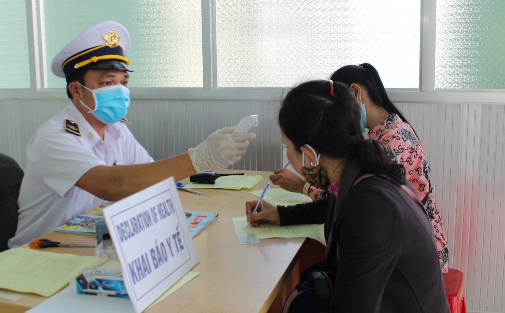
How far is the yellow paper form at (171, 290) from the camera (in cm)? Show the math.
Edge pixels: (147, 308), (199, 272)
True span ≈ 14.8 cm
Span in pixels = √((199 − 147)² + (308 − 272)²) = 63 px
Focal length ≈ 400 px
Depth = focal length × true span ÷ span in pixels = 400 × 14.8 ÷ 63 = 94.0 cm
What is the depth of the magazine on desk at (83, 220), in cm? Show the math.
Edge pixels: (55, 230), (109, 204)
True span ≈ 20.1 cm
Span in pixels = √((109 − 55)² + (230 − 204)²) = 60 px
Depth = focal length × true span ÷ span in pixels = 400 × 20.1 ÷ 60 = 134.0 cm
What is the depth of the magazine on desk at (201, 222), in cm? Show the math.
Edge pixels: (185, 214), (218, 214)
True span ≈ 11.4 cm
Span in pixels = 218 − 185 = 33 px
Depth = focal length × true span ÷ span in pixels = 400 × 11.4 ÷ 33 = 138.2 cm
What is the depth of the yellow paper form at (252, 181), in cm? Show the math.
Edge pixels: (243, 189), (259, 174)
True span ≈ 10.6 cm
Span in pixels = √((259 − 243)² + (189 − 174)²) = 22 px
Depth = focal length × true span ÷ span in pixels = 400 × 10.6 ÷ 22 = 192.7 cm
